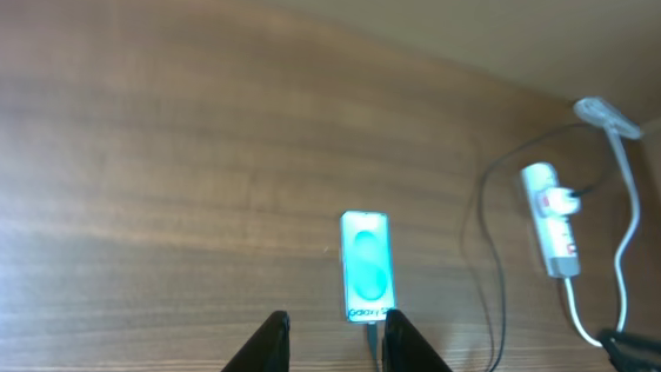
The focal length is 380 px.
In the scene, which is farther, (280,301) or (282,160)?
(282,160)

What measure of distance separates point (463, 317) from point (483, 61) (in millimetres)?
475

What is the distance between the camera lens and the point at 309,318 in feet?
1.498

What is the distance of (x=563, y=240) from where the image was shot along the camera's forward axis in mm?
640

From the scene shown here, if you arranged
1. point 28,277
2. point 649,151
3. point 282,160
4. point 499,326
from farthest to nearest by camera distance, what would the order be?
point 649,151, point 499,326, point 282,160, point 28,277

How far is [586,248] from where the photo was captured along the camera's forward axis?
0.696 meters

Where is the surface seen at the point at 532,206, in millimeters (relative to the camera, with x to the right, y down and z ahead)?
(363, 37, 674)

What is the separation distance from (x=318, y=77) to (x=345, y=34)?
110 millimetres

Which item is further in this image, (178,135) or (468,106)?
(468,106)

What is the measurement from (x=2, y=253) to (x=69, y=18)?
0.949 ft

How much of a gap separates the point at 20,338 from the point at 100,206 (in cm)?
13.9

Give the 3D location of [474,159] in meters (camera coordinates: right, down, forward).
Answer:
(0.253, -0.046, 0.662)

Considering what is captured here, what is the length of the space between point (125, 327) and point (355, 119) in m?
0.404

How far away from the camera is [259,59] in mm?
559

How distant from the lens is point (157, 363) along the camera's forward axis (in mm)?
383

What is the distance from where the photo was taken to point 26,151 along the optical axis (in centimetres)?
40.5

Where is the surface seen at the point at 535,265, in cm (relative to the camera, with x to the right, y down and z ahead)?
(34.8, 13.5, 63.2)

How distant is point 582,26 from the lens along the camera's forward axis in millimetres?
639

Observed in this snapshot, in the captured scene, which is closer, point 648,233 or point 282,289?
point 282,289

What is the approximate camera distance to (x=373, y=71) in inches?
25.18

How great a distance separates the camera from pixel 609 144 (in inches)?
33.51

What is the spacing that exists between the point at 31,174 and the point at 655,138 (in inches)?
47.44

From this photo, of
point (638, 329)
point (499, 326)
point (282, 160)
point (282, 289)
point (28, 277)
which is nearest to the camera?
point (28, 277)
